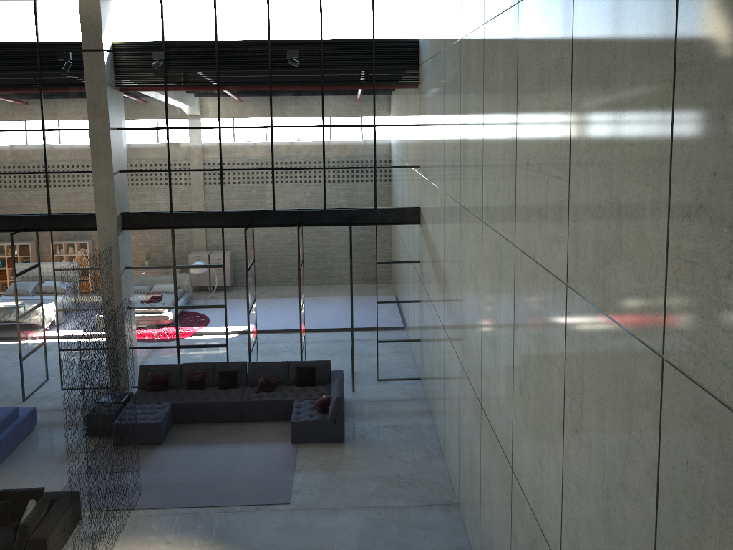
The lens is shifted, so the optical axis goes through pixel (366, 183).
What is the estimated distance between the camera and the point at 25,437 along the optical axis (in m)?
11.6

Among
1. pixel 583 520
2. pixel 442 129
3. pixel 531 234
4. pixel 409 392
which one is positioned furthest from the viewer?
pixel 409 392

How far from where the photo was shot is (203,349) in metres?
13.6

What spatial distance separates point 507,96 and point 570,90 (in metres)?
1.75

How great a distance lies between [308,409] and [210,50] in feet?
24.1

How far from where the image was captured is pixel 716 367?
2804 millimetres

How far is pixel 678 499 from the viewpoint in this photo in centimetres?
314

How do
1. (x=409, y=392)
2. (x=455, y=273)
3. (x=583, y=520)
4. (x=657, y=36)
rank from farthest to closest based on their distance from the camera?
(x=409, y=392) > (x=455, y=273) > (x=583, y=520) > (x=657, y=36)

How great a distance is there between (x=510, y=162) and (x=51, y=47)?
10585mm

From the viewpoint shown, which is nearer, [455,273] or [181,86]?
[455,273]

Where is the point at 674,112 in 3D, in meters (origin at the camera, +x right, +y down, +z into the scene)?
(1.53, -0.35, 3.12)

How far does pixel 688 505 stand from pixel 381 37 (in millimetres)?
11077

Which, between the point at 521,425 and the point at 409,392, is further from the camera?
the point at 409,392

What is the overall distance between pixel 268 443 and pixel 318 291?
9.76 metres

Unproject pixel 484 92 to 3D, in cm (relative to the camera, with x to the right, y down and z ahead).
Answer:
(136, -105, 722)

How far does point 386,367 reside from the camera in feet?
45.4

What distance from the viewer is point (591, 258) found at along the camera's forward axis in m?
4.19

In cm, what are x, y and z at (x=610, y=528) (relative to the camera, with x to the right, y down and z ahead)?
(154, 218, 397)

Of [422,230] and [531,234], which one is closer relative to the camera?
[531,234]

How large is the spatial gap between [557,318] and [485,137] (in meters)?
2.82

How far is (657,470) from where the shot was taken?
3.35 metres

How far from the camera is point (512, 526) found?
6.31m

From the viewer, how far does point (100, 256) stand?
40.5 feet
